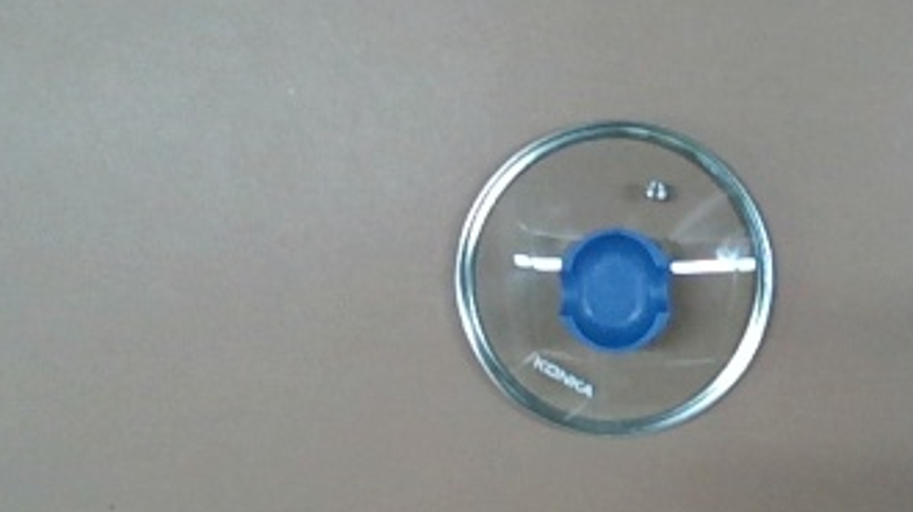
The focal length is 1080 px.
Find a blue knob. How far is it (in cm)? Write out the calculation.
Position in the image: (615, 272)
Opposite edges: (615, 228), (615, 350)
Apparent size = 350 - 228 = 122 px
True size ~ 6.1 cm
Depth = focal length * true size / apparent size = 1080 * 6.1 / 122 = 54.0 cm
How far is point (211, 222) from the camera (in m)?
0.587
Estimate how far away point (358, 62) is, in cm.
57.3
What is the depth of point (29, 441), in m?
0.609
